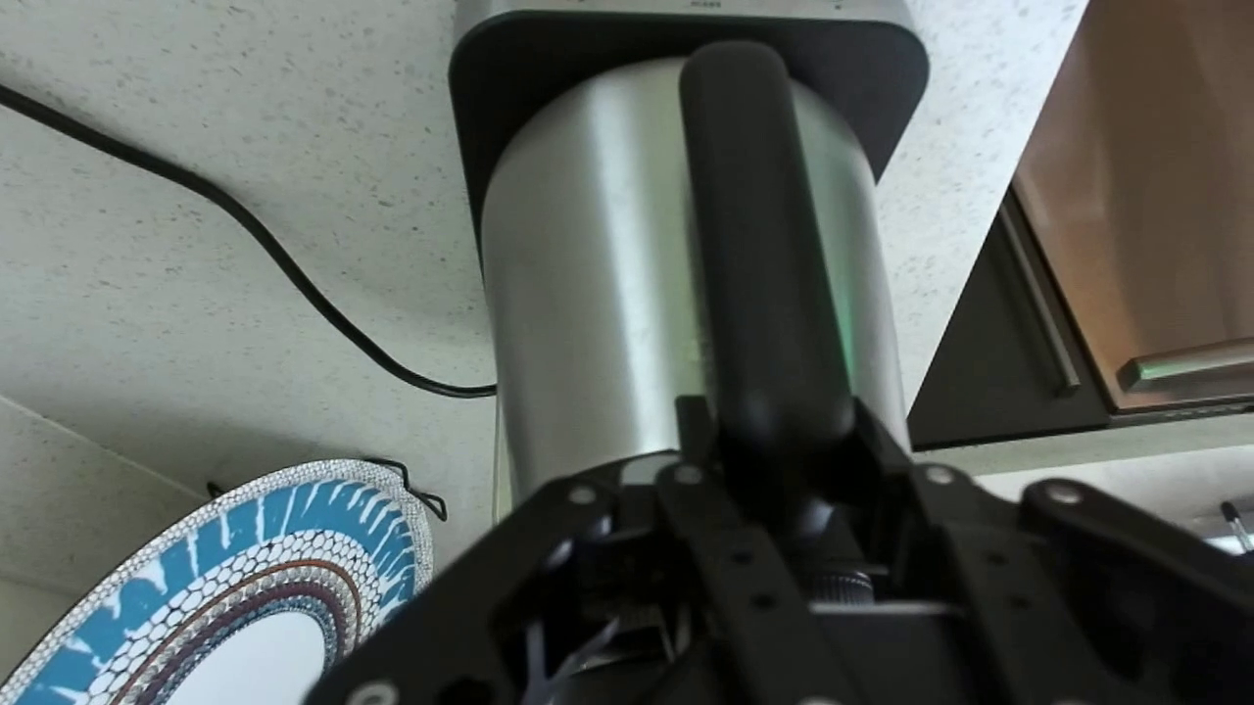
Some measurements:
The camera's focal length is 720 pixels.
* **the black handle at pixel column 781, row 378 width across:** 0.029 meters
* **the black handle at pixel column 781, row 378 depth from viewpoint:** 0.155 meters
